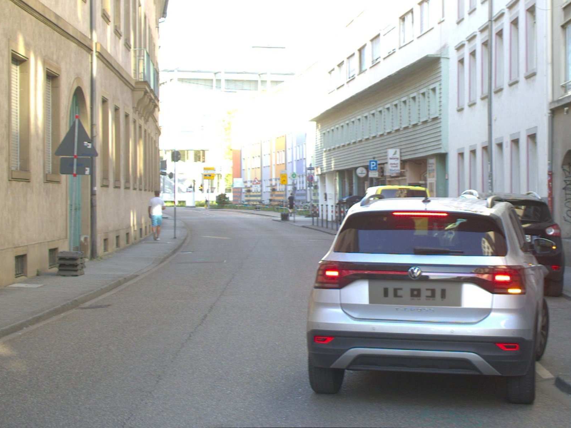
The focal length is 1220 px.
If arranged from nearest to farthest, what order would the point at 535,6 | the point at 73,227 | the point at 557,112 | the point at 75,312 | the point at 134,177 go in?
the point at 75,312
the point at 73,227
the point at 557,112
the point at 535,6
the point at 134,177

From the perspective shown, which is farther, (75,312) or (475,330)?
(75,312)

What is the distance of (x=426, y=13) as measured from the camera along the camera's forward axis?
48.8 m

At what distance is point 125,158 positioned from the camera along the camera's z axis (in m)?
34.3

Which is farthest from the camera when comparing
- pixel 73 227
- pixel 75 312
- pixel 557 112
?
pixel 557 112

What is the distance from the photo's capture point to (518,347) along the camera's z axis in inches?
340

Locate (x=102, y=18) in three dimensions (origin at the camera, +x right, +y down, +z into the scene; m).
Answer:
(-4.33, -4.59, 29.00)

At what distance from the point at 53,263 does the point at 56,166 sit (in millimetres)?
1882

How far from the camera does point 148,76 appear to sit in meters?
38.5

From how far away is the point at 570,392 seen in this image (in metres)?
9.94

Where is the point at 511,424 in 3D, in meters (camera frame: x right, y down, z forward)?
(1.53, 1.42, 8.29)

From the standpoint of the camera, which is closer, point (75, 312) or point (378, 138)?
point (75, 312)

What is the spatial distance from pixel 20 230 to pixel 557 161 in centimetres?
1292

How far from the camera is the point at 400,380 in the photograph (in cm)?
950

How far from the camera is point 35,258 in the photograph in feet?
73.2

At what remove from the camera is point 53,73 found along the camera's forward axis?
77.7 feet

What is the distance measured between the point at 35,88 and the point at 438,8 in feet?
90.6

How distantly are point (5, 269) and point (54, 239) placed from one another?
3778 millimetres

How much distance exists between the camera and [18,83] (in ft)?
68.3

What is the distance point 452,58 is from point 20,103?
24627 millimetres

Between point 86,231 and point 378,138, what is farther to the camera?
point 378,138

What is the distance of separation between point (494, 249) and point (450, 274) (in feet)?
1.24

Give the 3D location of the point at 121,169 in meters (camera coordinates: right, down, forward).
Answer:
(-4.33, -1.16, 32.36)
